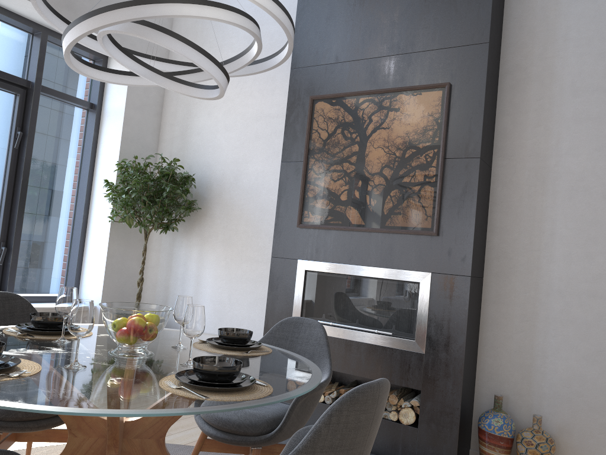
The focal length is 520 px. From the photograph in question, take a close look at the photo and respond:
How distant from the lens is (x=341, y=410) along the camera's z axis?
1300mm

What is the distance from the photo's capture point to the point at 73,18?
4.42 meters

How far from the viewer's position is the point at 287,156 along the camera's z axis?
4.02 meters

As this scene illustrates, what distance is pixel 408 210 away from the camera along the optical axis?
3.44 meters

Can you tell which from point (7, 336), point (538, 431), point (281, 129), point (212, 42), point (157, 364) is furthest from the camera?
point (212, 42)

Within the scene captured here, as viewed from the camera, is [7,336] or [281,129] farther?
[281,129]

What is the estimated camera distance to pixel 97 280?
4848 mm

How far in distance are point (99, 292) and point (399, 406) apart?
2924mm

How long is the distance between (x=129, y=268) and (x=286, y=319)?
105 inches

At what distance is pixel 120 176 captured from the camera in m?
4.50

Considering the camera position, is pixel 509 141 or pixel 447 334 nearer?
pixel 447 334

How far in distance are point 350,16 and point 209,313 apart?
8.93 ft

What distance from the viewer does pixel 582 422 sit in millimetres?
3082

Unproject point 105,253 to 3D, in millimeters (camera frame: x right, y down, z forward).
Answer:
(-1823, 237, 4834)

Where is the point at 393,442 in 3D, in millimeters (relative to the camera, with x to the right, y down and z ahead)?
(578, 1365, 3340)

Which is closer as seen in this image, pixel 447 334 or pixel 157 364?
pixel 157 364

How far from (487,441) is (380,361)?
2.56ft

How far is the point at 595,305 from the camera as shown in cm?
311

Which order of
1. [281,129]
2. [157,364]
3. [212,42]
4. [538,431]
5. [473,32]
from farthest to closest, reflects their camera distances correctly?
[212,42]
[281,129]
[473,32]
[538,431]
[157,364]

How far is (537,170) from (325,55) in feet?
5.65

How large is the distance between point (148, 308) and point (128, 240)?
304 cm

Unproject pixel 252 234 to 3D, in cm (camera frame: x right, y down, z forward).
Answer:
(-44, 6, 452)

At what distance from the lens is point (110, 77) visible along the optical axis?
7.51 feet
